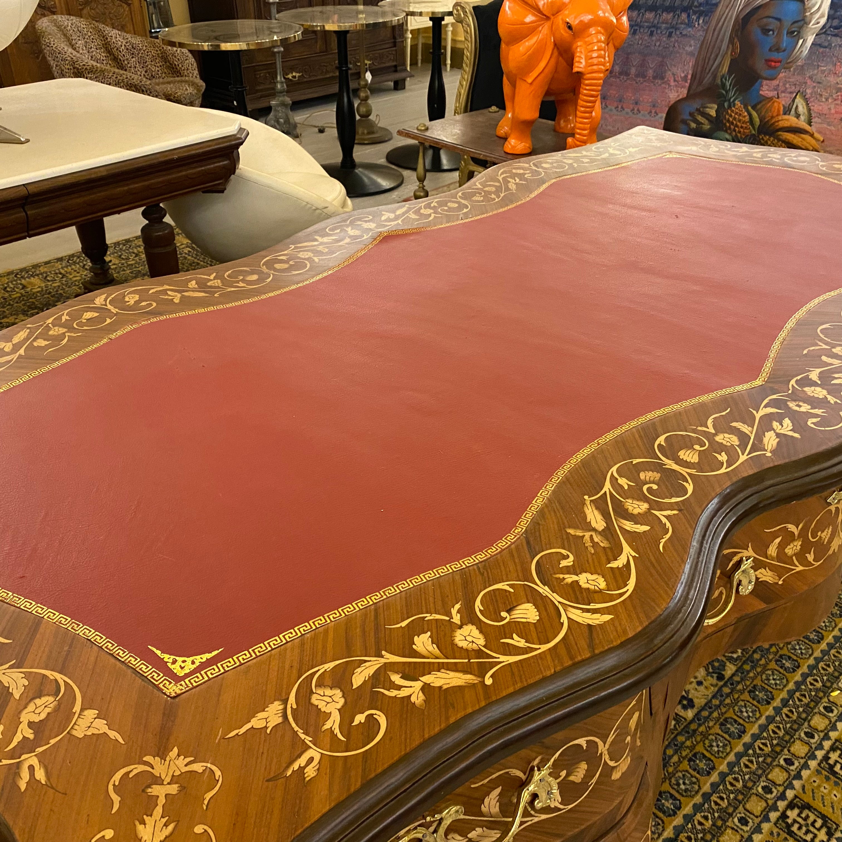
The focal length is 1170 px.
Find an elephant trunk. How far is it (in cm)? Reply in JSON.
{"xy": [590, 79], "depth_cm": 401.0}
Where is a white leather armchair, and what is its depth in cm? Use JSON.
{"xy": [260, 199], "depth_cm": 379.9}
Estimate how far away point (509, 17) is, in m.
4.006
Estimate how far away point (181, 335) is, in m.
2.721
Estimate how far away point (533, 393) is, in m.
2.603
